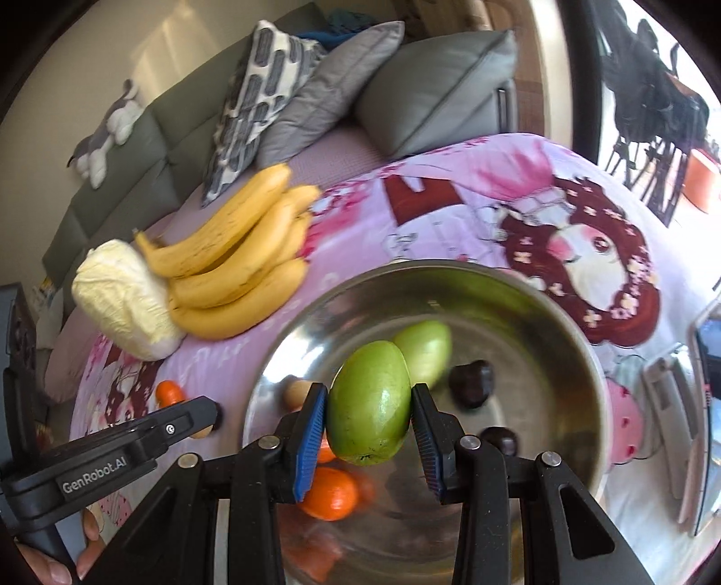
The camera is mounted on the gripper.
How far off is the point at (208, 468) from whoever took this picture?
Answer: 0.068 m
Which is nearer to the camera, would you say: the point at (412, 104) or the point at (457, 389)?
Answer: The point at (457, 389)
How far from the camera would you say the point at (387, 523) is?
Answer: 0.140 m
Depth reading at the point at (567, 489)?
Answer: 0.051 m
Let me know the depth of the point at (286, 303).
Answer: 0.273 m
